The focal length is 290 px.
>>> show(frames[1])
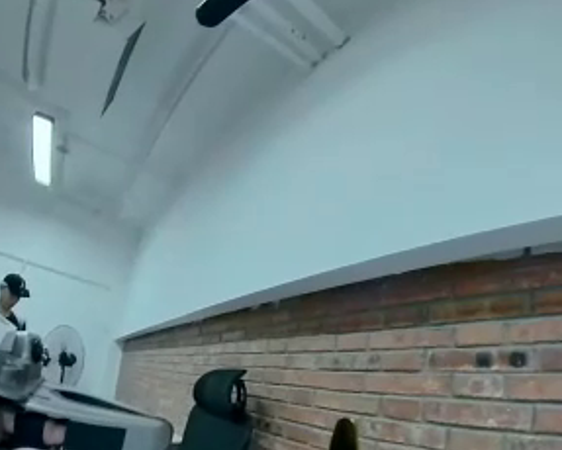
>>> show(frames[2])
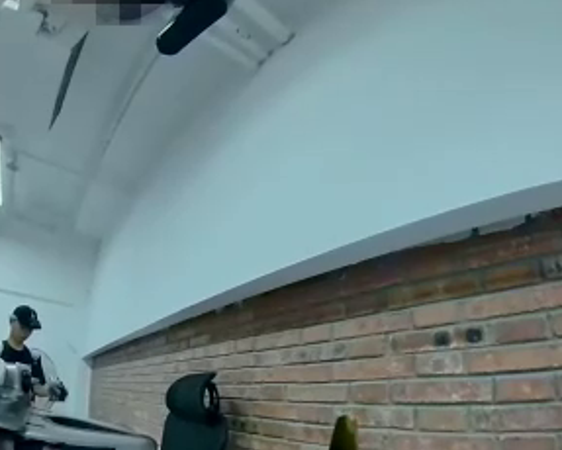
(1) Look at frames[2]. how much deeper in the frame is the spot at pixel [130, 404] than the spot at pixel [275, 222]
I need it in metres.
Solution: roughly 0.90 m
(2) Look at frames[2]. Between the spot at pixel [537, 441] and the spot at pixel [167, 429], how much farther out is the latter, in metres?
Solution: roughly 0.68 m
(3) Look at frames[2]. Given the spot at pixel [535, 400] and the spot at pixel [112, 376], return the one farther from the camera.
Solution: the spot at pixel [112, 376]
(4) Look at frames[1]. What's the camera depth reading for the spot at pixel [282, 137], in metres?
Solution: roughly 1.49 m
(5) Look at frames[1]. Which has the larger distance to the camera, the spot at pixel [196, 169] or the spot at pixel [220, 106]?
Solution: the spot at pixel [196, 169]
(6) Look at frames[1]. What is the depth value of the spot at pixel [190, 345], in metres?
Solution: roughly 1.69 m
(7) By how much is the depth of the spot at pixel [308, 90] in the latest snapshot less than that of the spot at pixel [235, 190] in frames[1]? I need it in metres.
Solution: 0.52 m
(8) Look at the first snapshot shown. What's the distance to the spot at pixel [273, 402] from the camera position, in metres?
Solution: roughly 0.90 m
